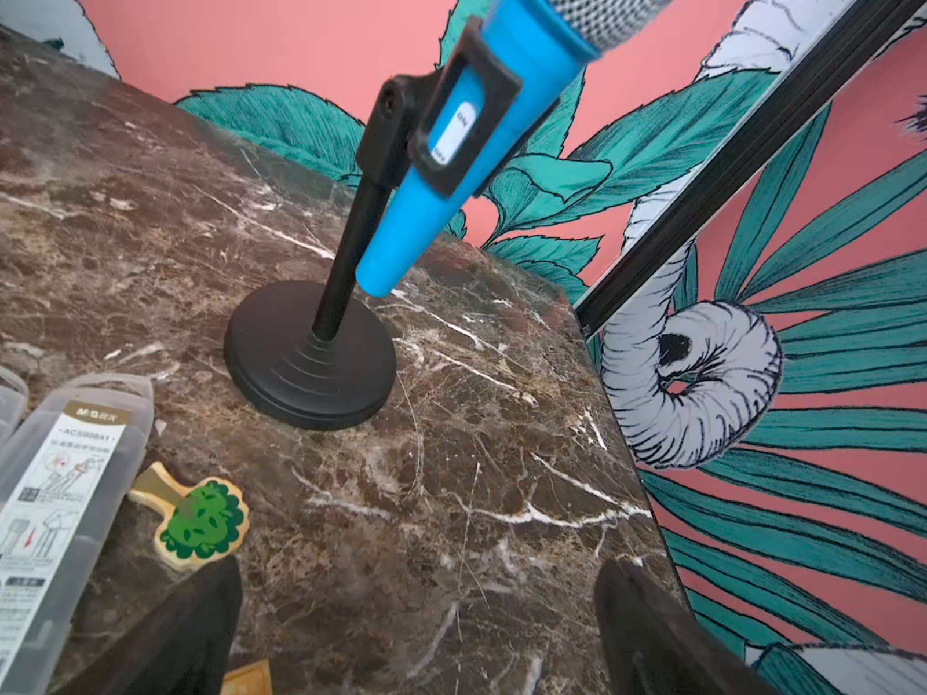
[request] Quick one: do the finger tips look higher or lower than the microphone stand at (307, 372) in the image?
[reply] lower
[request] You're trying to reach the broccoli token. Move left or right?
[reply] left
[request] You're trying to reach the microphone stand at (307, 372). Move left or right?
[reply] left
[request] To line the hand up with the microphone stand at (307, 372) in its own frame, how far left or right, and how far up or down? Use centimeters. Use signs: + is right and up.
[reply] (-6.5, -2.5)
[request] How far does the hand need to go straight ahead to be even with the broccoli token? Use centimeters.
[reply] 6.2
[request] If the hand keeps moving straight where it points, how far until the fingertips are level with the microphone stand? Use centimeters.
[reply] 14.1
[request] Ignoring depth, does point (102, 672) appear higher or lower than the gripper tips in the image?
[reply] lower
